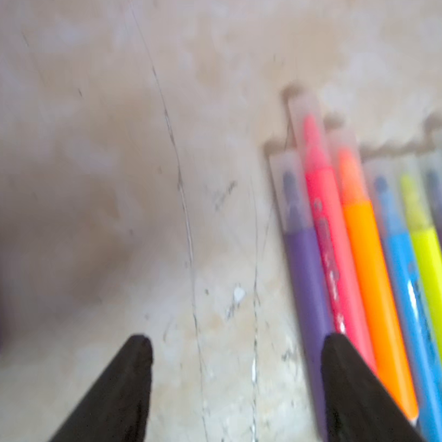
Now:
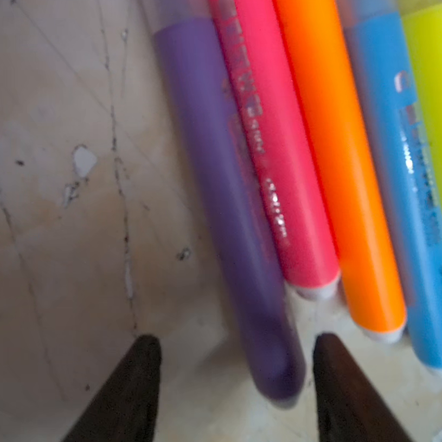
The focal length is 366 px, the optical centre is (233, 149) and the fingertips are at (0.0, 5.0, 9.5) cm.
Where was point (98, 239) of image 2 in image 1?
[240, 341]
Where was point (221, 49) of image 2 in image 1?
[318, 244]
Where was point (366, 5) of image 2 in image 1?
[391, 227]
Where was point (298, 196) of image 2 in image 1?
[355, 327]
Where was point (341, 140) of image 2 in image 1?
[379, 297]
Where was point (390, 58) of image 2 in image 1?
[404, 255]
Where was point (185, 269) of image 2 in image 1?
[286, 366]
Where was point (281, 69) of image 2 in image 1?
[349, 257]
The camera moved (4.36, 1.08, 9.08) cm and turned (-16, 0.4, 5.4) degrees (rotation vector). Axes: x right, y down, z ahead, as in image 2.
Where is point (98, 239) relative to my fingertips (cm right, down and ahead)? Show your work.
In image 1: (240, 341)
Lens distortion: small
With the camera's turn undone = (240, 341) rotated by (16, -0.4, -5.4) degrees = (249, 224)
Shift in x = 249 - 98 = 151 px
Pixels from centre = 249 - 233 = 16 px
Depth = (focal length * move right - pixels from centre * move ahead) / shift = (366 * 4.36 - 16 * 9.08) / 151 = (1595.76 - 145.28) / 151 = 1450.48 / 151 = 9.6 cm
Right of the camera ~ -3.6 cm
Down from the camera ~ 2.2 cm
From the fingertips = (right, down, depth) - fingertips = (-3.6, 2.2, 9.6) - (0.0, 5.0, 9.5) = (-3.6, -2.8, 0.1) cm
Between the fingers? no
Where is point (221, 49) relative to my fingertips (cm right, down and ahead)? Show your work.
In image 1: (318, 244)
Lens distortion: small
With the camera's turn undone = (318, 244) rotated by (16, -0.4, -5.4) degrees = (316, 132)
Shift in x = 316 - 221 = 95 px
Pixels from centre = 316 - 233 = 83 px
Depth = (focal length * move right - pixels from centre * move ahead) / shift = (366 * 4.36 - 83 * 9.08) / 95 = (1595.76 - 753.64) / 95 = 842.12 / 95 = 8.9 cm
Right of the camera = (x - centre x) * depth / focal length = (221 - 233) * 8.9 / 366 = -0.3 cm
Down from the camera = (y - centre y) * depth / focal length = (49 - 149) * 8.9 / 366 = -2.4 cm
From the fingertips = (right, down, depth) - fingertips = (-0.3, -2.4, 8.9) - (0.0, 5.0, 9.5) = (-0.3, -7.4, -0.6) cm
Between the fingers? no
